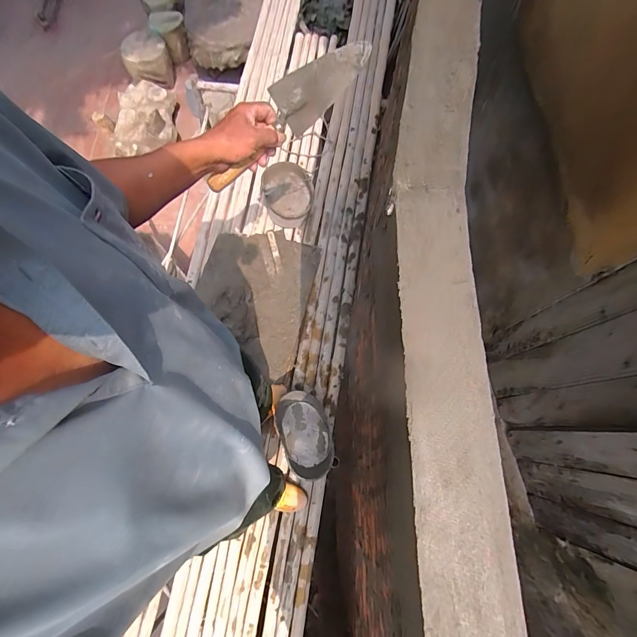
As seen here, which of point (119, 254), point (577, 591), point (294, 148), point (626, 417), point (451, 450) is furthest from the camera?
point (294, 148)

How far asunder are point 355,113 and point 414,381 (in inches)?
80.05

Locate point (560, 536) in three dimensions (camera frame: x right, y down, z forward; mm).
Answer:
(925, 841, 1389)

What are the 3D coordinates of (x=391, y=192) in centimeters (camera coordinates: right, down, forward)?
(11.7, -20.5, 58.8)

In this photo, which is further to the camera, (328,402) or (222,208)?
(222,208)

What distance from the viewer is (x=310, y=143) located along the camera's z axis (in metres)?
1.81

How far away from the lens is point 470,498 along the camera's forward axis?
44.4 cm

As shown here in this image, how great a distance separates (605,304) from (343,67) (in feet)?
3.27

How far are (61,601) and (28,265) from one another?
172 millimetres

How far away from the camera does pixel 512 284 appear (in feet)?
5.03

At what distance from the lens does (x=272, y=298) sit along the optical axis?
1.54m

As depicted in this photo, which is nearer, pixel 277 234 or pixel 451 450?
pixel 451 450

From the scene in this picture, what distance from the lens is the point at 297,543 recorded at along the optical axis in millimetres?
1253

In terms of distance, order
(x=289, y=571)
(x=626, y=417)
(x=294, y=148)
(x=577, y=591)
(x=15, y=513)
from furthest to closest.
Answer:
1. (x=294, y=148)
2. (x=577, y=591)
3. (x=289, y=571)
4. (x=626, y=417)
5. (x=15, y=513)

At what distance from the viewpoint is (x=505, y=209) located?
1.60 m

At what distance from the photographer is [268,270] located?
157.3 centimetres

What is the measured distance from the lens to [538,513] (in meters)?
1.53

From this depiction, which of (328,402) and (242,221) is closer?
(328,402)

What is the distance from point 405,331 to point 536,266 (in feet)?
3.60

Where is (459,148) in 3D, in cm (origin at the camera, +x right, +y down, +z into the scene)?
(22.9, -28.0, 60.5)

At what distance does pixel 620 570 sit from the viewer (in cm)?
114.0

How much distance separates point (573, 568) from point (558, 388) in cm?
70.7

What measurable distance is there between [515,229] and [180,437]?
1607 mm
